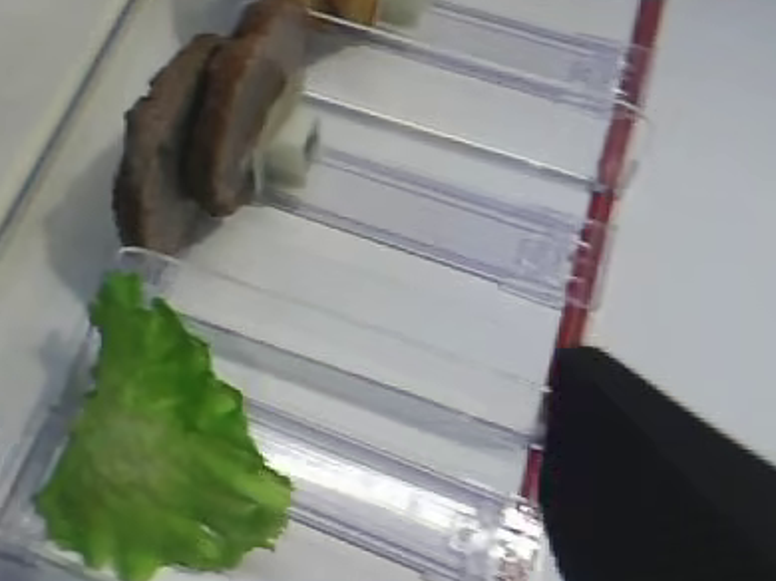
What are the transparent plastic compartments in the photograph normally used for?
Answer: They are normally used to hold items and keep them separated in rows.
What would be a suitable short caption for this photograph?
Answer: Food items in clear dispenser trays
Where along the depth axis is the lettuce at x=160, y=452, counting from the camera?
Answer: 0.307 metres
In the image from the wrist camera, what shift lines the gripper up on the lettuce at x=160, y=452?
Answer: Left: 0.037 metres, down: 0.122 metres
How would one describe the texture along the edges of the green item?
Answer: Ruffled and frilly
